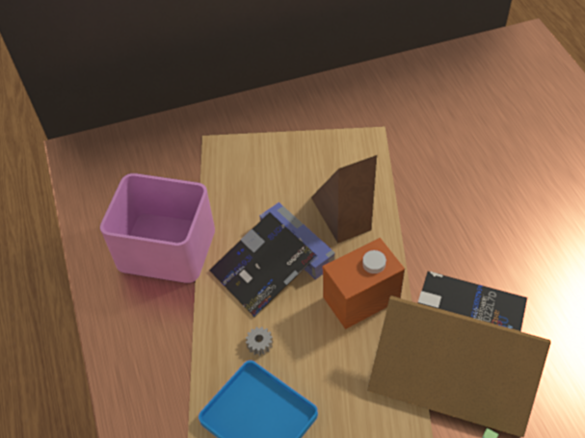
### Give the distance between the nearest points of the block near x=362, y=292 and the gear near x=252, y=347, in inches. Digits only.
3.2

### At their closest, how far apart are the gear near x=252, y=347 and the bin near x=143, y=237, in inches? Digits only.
4.3

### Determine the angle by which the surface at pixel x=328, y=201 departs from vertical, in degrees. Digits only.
0

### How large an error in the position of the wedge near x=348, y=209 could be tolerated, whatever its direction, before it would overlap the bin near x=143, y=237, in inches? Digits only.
5.4

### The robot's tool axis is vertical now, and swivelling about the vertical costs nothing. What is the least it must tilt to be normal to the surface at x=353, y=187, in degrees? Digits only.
90

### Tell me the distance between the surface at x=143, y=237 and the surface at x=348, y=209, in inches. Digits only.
10.8

